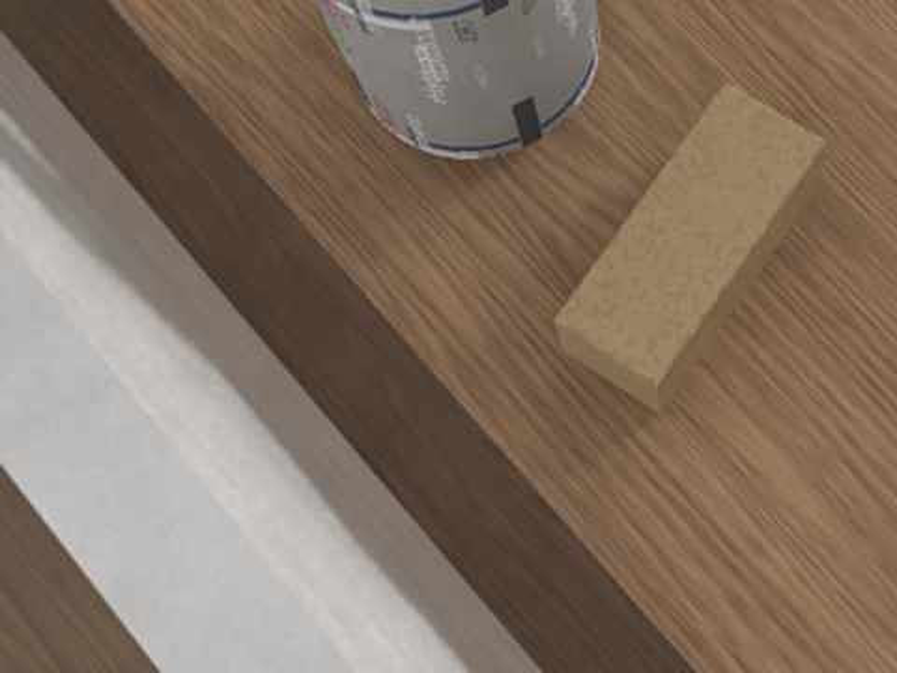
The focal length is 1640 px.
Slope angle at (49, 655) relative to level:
0 degrees
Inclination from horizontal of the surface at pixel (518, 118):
90 degrees
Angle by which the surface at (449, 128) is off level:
90 degrees
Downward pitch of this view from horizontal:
71 degrees
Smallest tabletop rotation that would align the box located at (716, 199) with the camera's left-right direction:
54 degrees
